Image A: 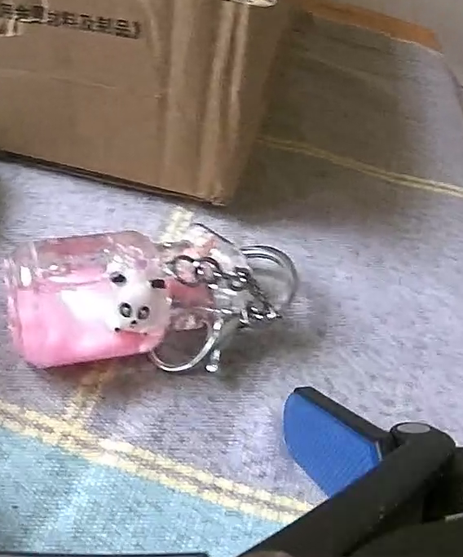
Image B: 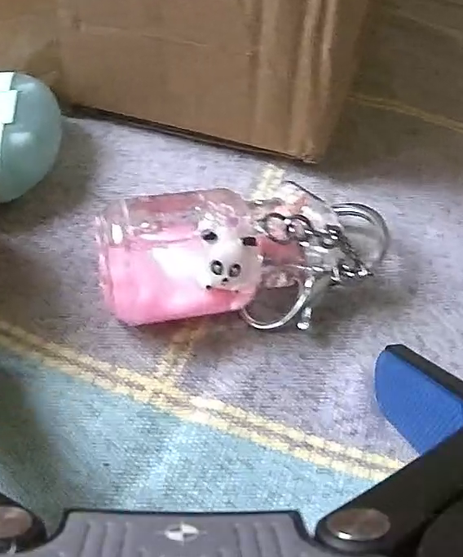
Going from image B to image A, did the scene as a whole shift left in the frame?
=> Yes.
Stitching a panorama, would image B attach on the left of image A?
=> Yes.
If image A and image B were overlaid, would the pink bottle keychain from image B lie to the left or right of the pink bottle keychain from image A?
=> Right.
